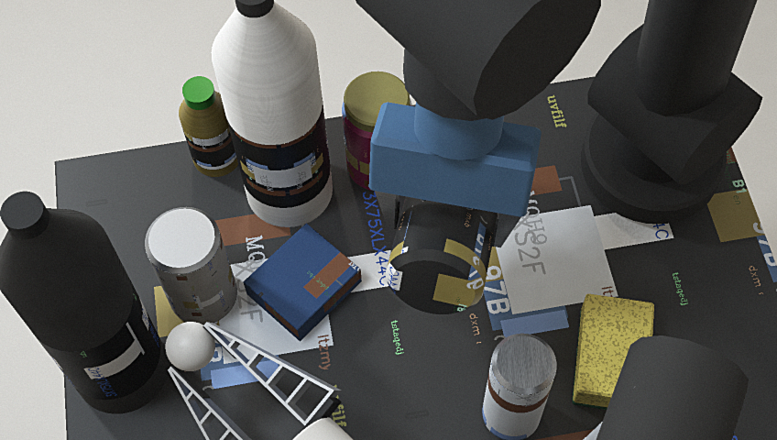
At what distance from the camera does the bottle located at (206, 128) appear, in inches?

42.3 inches

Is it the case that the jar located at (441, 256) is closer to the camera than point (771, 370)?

yes

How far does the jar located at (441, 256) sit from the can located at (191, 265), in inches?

10.0 inches

